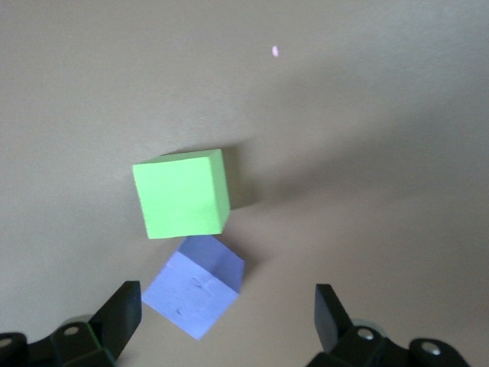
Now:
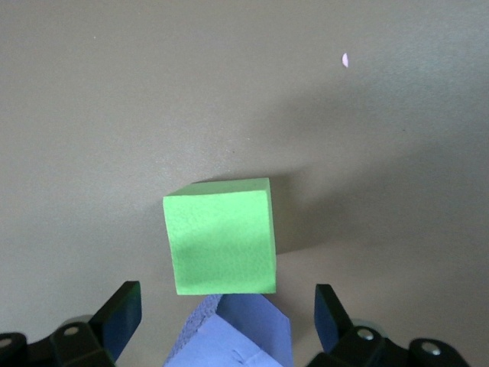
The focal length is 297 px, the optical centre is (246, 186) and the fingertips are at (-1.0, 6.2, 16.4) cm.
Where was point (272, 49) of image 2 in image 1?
[216, 43]
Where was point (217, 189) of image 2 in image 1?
[175, 157]
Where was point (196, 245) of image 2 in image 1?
[160, 200]
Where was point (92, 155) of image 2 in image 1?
[76, 136]
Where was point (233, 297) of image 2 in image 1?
[194, 241]
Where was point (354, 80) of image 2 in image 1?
[283, 68]
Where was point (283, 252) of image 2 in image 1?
[235, 208]
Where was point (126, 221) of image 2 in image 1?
[109, 189]
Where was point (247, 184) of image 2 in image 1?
[201, 153]
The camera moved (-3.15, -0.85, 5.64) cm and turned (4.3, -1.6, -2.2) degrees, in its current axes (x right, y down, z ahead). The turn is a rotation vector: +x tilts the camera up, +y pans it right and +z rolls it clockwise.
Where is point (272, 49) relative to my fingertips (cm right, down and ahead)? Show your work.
Match in image 1: (216, 43)
Lens distortion: small
Without the rotation = (216, 43) rotated by (-4.3, 1.6, 2.2) degrees = (230, 69)
Parallax in x = 230 - 272 = -42 px
Pixels from centre = 230 - 246 = -16 px
Depth = (focal length * move right - pixels from centre * move ahead) / parallax = (297 * (-3.15) - (-16) * 5.64) / (-42) = (-935.55 - (-90.24)) / (-42) = -845.31 / (-42) = 20.1 cm
Right of the camera = (x - centre x) * depth / focal length = (272 - 246) * 20.1 / 297 = 1.8 cm
Down from the camera = (y - centre y) * depth / focal length = (49 - 186) * 20.1 / 297 = -9.3 cm
Offset = (right, down, depth) - fingertips = (1.8, -9.3, 20.1) - (-1.0, 6.2, 16.4) = (2.8, -15.5, 3.7) cm
Between the fingers? no
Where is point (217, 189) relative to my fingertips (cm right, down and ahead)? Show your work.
Match in image 1: (175, 157)
Lens distortion: small
Without the rotation = (175, 157) rotated by (-4.3, 1.6, 2.2) degrees = (185, 177)
Parallax in x = 185 - 217 = -32 px
Pixels from centre = 185 - 246 = -61 px
Depth = (focal length * move right - pixels from centre * move ahead) / parallax = (297 * (-3.15) - (-61) * 5.64) / (-32) = (-935.55 - (-344.04)) / (-32) = -591.51 / (-32) = 18.5 cm
Right of the camera = (x - centre x) * depth / focal length = (217 - 246) * 18.5 / 297 = -1.8 cm
Down from the camera = (y - centre y) * depth / focal length = (189 - 186) * 18.5 / 297 = 0.2 cm
Offset = (right, down, depth) - fingertips = (-1.8, 0.2, 18.5) - (-1.0, 6.2, 16.4) = (-0.8, -6.0, 2.1) cm
Between the fingers? no
